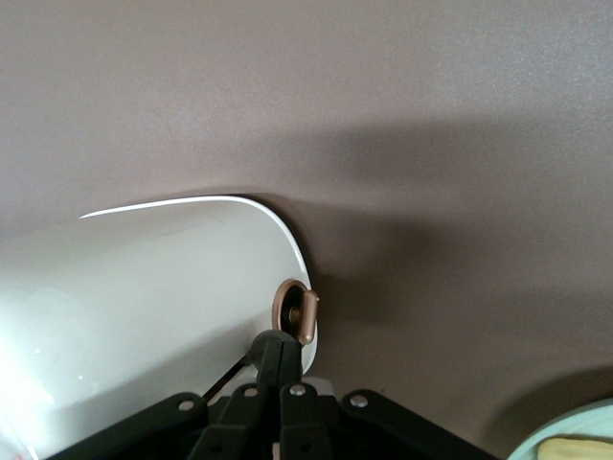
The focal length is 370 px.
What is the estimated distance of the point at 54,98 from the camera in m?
0.31

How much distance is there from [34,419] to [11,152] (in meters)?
0.35

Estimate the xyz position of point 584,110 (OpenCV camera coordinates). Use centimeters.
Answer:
(12.0, -5.3, 16.0)

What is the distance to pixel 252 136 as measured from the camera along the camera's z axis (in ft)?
0.77

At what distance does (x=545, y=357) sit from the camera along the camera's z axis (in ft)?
0.64

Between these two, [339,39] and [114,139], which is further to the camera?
[114,139]

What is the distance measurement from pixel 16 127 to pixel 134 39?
18.0 cm

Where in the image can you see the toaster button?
[295,308]

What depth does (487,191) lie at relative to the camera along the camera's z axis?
0.18m

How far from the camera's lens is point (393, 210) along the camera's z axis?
0.21 meters

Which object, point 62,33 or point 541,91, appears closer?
point 541,91

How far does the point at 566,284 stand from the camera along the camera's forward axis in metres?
0.18

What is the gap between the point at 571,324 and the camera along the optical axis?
0.605 ft

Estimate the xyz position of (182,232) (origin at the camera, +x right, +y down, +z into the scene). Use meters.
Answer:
(-0.063, 0.001, 0.181)

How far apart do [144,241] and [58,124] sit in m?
0.23

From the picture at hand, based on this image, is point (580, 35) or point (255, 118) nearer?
point (580, 35)

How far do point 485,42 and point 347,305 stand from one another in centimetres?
16.2

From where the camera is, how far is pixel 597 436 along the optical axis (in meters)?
0.19
